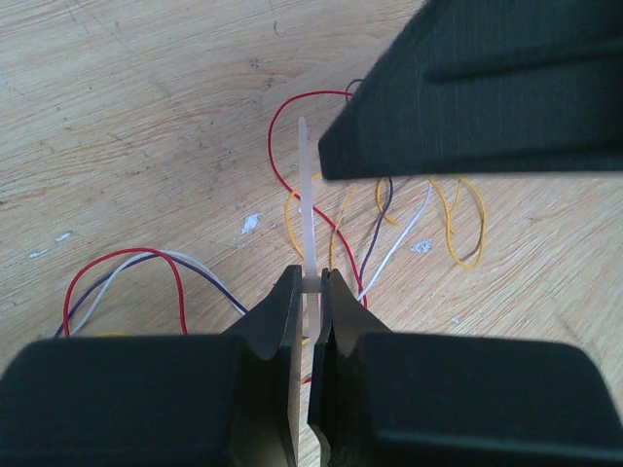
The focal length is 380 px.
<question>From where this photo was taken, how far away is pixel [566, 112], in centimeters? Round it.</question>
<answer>8 centimeters.</answer>
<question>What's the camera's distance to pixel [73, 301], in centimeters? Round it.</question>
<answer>20 centimeters.</answer>
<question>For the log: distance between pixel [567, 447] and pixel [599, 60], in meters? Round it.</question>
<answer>0.08 meters.</answer>
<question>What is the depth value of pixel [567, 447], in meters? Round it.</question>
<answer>0.03 meters.</answer>
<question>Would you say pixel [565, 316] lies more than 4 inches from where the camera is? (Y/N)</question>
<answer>Y.</answer>
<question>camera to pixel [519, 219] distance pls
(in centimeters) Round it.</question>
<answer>28 centimeters.</answer>
